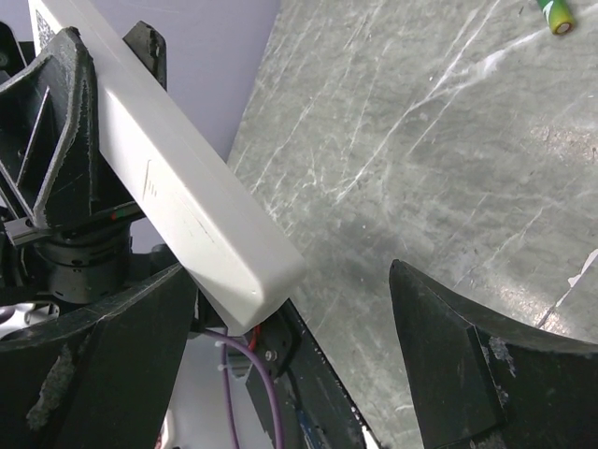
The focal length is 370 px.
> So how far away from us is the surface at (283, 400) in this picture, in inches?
14 in
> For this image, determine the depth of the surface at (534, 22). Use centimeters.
22 cm
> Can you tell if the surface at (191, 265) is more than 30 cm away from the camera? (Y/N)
N
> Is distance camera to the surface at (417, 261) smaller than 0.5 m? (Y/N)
Y
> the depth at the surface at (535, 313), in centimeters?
19 cm
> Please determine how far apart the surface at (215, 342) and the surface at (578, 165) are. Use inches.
19 in
